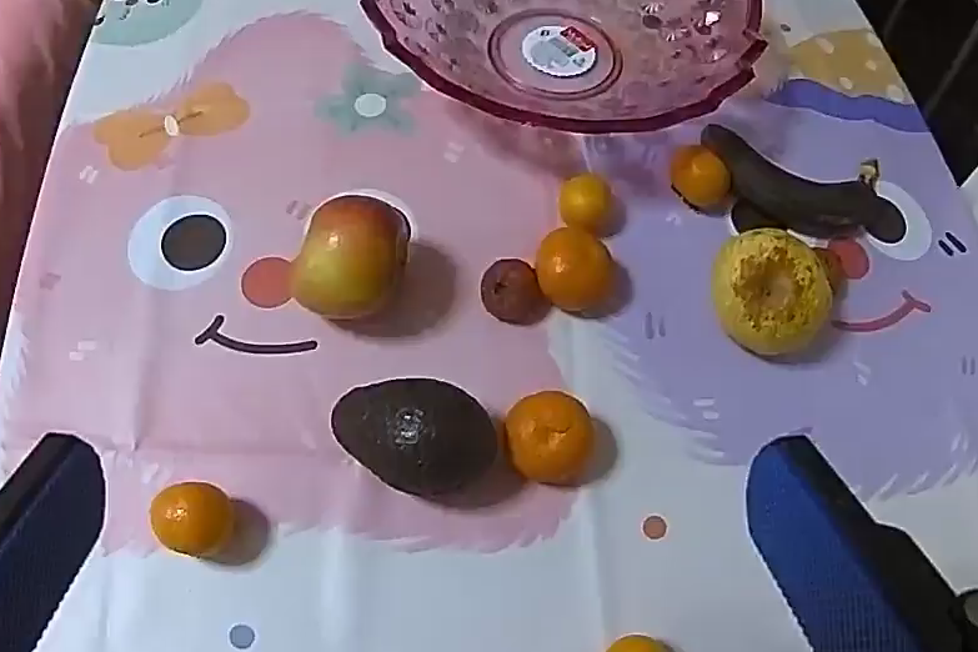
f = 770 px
Question: The blackened banana is the target. Which way does the apple have to move in the image to reach it, right or left?
Answer: right

Question: Is the blackened banana sitting left or right of the dark avocado in the photo?
Answer: right

Question: To get the pink plastic bowl located at <566, 4> over to the blackened banana, would it have to go right or left in the image?
Answer: right

Question: hey, quick one: which side does the yellow spotted fruit located at <772, 291> need to scoot toward to be centred horizontally in the picture?
Answer: left

Question: which direction does the small dark red fruit located at <510, 291> need to be dragged to reach the yellow spotted fruit located at <772, 291>, right or left?
Answer: right

